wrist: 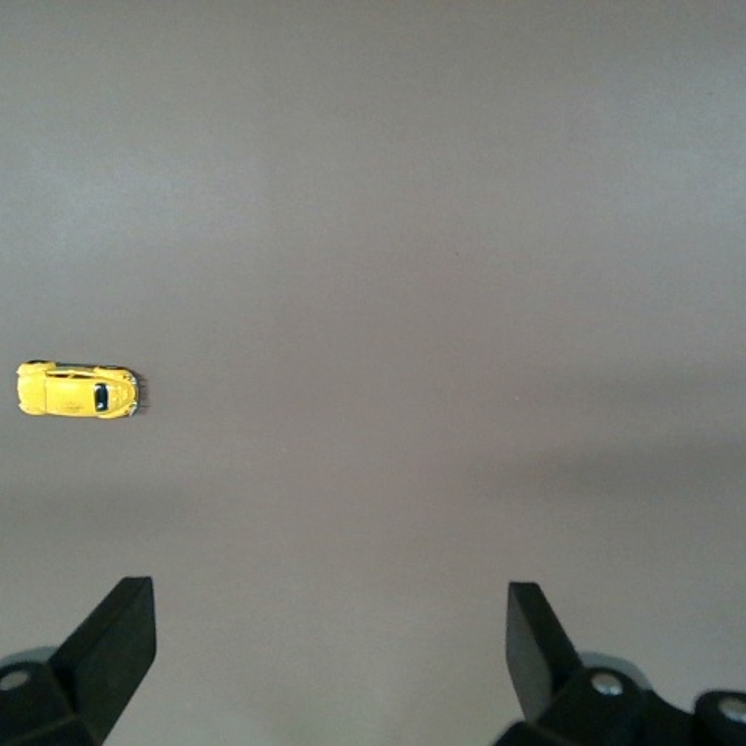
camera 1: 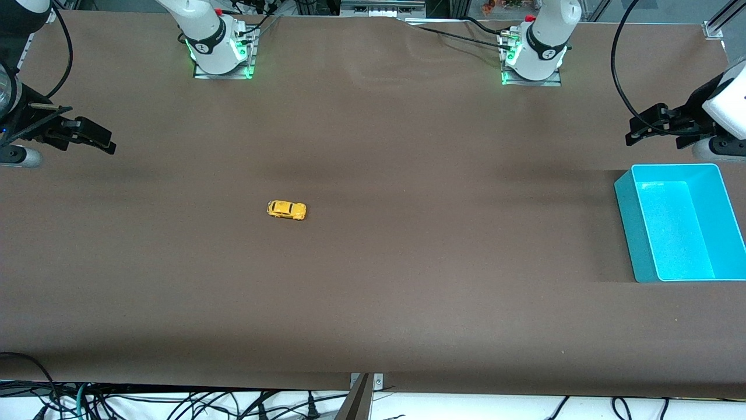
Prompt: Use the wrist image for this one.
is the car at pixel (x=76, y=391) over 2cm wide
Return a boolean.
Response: True

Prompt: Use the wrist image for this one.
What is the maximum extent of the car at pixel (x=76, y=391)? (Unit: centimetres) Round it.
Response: Around 11cm.

